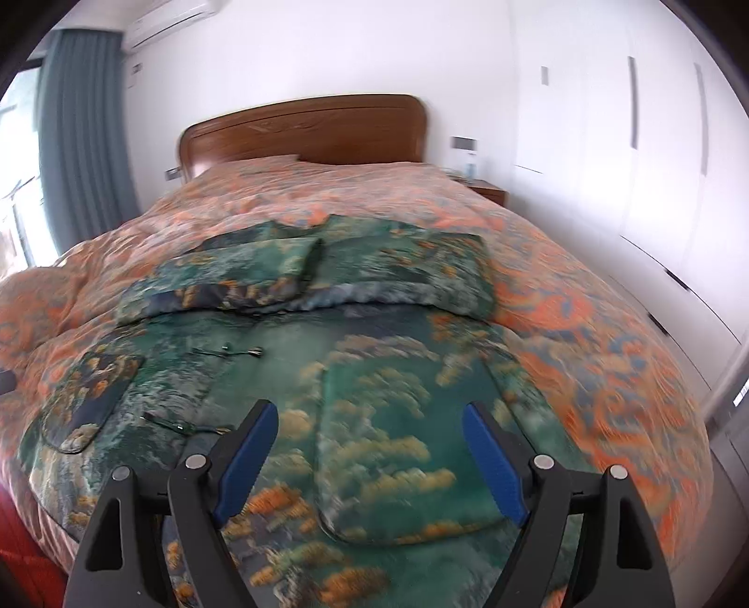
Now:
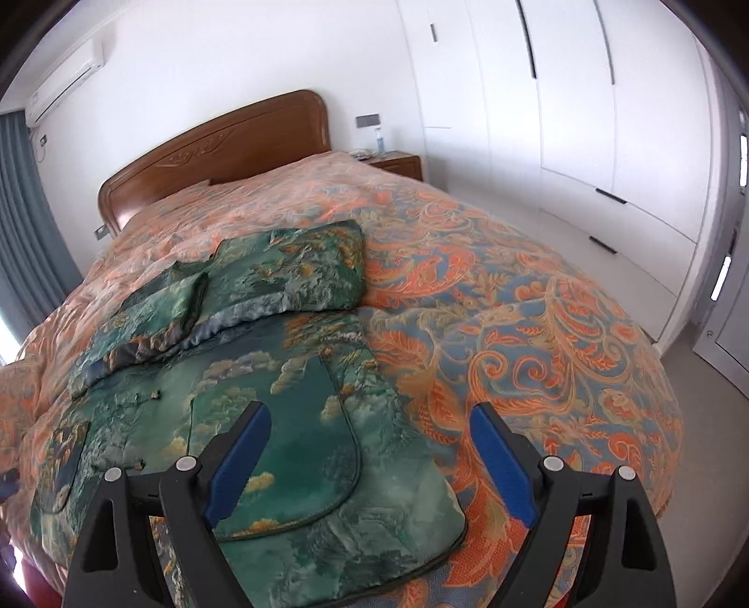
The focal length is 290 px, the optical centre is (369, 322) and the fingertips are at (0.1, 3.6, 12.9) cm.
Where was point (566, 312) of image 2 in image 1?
[660, 372]
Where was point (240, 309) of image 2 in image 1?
[377, 288]
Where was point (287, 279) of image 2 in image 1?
[430, 274]
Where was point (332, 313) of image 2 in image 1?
[468, 320]
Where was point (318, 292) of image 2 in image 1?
[462, 295]
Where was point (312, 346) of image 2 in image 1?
[467, 347]
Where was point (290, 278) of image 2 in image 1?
[433, 273]
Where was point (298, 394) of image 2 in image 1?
[467, 390]
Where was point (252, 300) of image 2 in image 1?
[392, 283]
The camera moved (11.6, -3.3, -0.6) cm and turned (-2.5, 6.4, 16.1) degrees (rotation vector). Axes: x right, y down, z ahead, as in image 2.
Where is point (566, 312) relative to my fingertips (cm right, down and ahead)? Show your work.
Same point in image 1: (660, 372)
Lens distortion: too large to triangulate
Estimated depth ≈ 24.9 cm
Right of the camera ≈ 20.3 cm
Down from the camera ≈ -1.1 cm
From the fingertips = (right, down, depth) − fingertips = (20.3, -1.1, 24.9) − (0.1, 3.6, 12.9) = (20.2, -4.7, 12.0) cm
Between the fingers? no
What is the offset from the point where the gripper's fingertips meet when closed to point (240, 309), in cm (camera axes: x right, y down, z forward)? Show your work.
Same point in image 1: (377, 288)
Lens distortion: too large to triangulate
Estimated depth ≈ 32.7 cm
Right of the camera ≈ -15.7 cm
Down from the camera ≈ -1.5 cm
From the fingertips = (right, down, depth) − fingertips = (-15.7, -1.5, 32.7) − (0.1, 3.6, 12.9) = (-15.8, -5.1, 19.8) cm
Between the fingers? no
